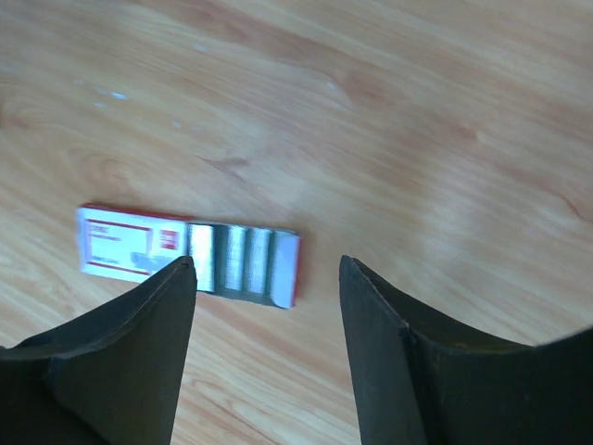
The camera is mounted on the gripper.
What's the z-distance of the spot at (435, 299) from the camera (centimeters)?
Approx. 19.5 cm.
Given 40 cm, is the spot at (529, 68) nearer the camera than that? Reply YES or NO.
YES.
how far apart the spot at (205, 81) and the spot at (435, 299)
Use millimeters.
Approx. 157 mm.
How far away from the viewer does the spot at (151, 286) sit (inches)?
Approx. 4.3 in.
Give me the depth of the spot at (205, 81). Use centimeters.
Approx. 19.8 cm.
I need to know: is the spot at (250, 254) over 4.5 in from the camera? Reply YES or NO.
YES.
